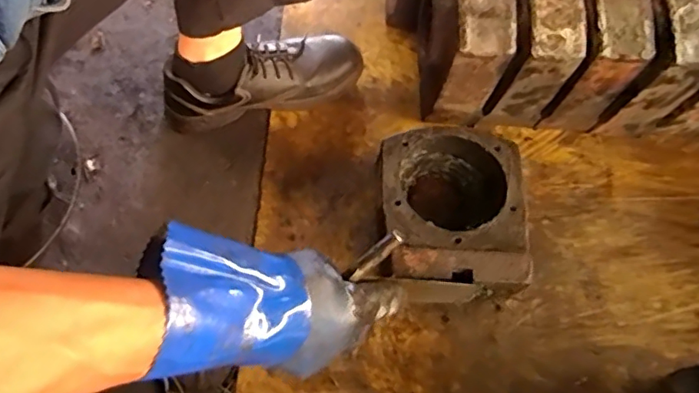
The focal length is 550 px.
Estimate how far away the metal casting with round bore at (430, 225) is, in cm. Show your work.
Edges: (352, 266), (532, 266)
True size ~ 21.2 cm
Size in the image = 532 - 352 = 180 px
Distance from the camera = focal length * true size / size in the image = 550 * 21.2 / 180 = 64.8 cm
